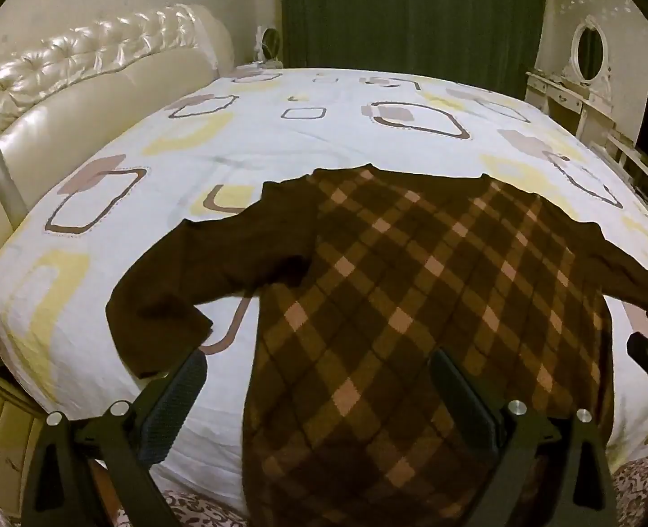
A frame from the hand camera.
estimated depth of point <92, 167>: 51.4cm
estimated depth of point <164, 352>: 19.9cm
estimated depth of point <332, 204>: 32.7cm
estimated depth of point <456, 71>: 207.4cm
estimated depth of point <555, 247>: 27.6cm
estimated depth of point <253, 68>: 131.0cm
